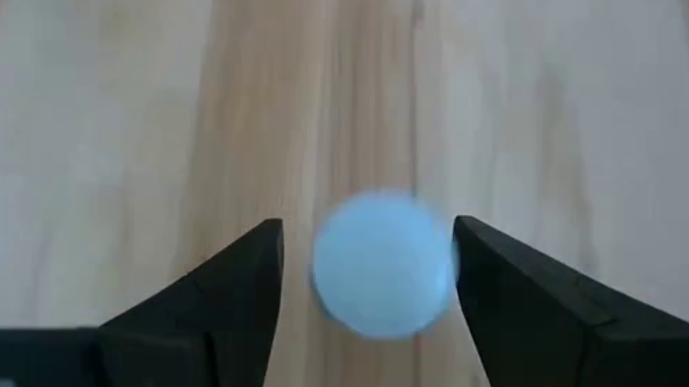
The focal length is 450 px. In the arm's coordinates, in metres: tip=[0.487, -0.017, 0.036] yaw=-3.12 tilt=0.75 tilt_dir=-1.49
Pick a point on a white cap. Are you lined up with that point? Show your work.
White cap: pixel (383, 266)
Spot straight below the gripper: (371, 237)
Offset right in the image ~ 0.002 m
Offset up in the image ~ -0.011 m
Image right, in the arm's axes = (cos(yaw), sin(yaw)) = (cos(-3.12), sin(-3.12)) = (-1.000, -0.022)
Image up, in the arm's axes = (-sin(yaw), cos(yaw)) = (0.022, -1.000)
Move = offset right * image right + offset up * image up = 0.002 * (-1.000, -0.022) + (-0.011) * (0.022, -1.000) = (-0.002, 0.011) m
Target = tip + move = (0.487, -0.017) + (-0.002, 0.011) = (0.485, -0.006) m
Length of the move = sqrt((-0.002)**2 + 0.011**2) = 0.011 m
Lined up (within 0.02 m)? 0.011 < 0.02, so yes
